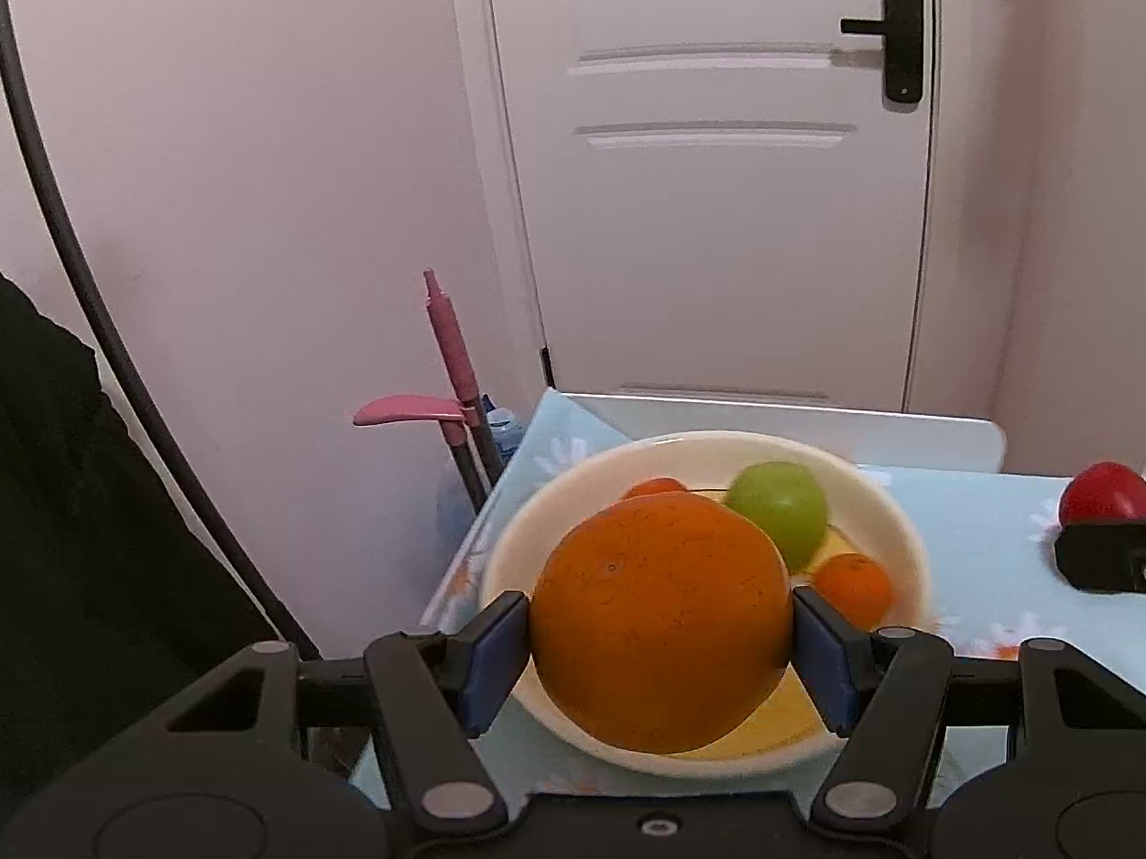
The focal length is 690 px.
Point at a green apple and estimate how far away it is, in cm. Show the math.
Pixel: (783, 498)
Endpoints: (748, 467), (821, 544)
Apparent size = √((821 − 748)² + (544 − 467)²) = 106 px
Physical size ≈ 5.0 cm
Depth = focal length × physical size ÷ apparent size = 690 × 5.0 ÷ 106 = 32.5 cm
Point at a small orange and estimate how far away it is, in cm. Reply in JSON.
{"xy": [854, 584], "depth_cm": 28.2}
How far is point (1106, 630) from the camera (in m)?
0.280
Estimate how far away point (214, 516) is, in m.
0.431
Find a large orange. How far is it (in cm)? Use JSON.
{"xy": [660, 609], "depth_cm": 12.5}
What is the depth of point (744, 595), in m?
0.128
